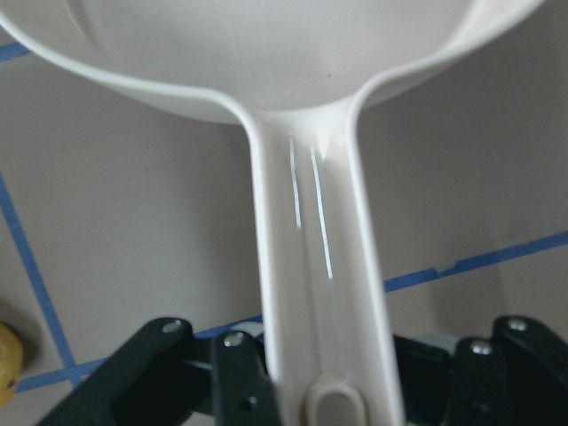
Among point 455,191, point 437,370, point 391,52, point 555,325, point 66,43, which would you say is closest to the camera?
point 437,370

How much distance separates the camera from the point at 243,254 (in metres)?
0.296

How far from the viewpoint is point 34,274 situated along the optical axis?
0.288 metres

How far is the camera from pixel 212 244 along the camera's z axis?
0.293 metres

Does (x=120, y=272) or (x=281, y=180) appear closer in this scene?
(x=281, y=180)

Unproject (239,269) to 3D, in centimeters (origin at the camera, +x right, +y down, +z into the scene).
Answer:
(-3.7, 4.1, 29.8)

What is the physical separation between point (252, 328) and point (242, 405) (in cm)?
3.4

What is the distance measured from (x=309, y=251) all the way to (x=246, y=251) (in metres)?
0.169

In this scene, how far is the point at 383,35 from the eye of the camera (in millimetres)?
190

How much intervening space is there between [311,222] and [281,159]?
0.023m

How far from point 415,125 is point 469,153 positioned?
0.146ft

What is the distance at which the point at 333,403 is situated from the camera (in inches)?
4.38

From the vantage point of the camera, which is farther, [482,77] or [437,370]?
[482,77]

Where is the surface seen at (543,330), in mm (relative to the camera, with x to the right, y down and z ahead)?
(63, 30, 103)

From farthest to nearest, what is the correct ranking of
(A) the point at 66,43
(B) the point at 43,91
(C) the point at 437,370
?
(B) the point at 43,91
(A) the point at 66,43
(C) the point at 437,370

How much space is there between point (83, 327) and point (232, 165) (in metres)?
0.159

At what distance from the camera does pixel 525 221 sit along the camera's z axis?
1.004 feet

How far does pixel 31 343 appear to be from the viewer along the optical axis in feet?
0.975

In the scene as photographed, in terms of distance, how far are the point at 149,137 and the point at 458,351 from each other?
0.779 ft

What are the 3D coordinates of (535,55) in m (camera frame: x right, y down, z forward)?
(0.167, -0.107, 0.283)

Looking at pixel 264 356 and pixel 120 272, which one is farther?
pixel 120 272

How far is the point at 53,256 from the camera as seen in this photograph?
28.7 centimetres

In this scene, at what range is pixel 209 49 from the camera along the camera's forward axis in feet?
0.634
